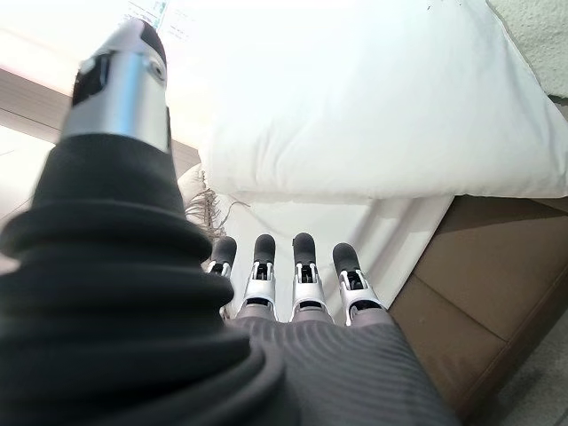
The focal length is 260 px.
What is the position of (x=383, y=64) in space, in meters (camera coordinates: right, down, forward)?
(0.199, -0.243, 0.420)

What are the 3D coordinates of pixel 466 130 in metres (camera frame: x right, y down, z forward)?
(0.279, -0.115, 0.352)

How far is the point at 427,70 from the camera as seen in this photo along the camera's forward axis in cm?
37.8

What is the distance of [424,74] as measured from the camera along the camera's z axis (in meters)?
0.379

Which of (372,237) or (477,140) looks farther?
(372,237)

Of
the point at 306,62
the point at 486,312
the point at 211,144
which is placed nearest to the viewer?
the point at 486,312

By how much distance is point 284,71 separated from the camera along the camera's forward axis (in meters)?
0.609

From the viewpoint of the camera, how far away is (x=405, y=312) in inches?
20.83

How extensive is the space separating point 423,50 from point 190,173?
158.6cm

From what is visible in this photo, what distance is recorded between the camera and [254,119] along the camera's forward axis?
25.69 inches

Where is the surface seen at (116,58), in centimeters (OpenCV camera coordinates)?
(-3.5, -3.9, 6.5)

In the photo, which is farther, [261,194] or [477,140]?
[261,194]

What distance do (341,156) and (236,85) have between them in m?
0.448

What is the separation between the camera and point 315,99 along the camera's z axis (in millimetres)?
516

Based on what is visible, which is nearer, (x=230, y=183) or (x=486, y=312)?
(x=486, y=312)

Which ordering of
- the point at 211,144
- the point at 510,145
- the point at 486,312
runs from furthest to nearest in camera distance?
the point at 211,144
the point at 486,312
the point at 510,145

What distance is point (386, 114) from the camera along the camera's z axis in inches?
16.20

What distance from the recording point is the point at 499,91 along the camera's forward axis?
0.335m

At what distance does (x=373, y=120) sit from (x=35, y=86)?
228.7 cm

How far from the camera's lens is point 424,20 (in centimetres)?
38.7

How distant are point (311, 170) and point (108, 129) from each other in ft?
1.581

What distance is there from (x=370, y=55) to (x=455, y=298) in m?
0.447

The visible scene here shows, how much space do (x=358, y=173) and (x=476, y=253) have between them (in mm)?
245
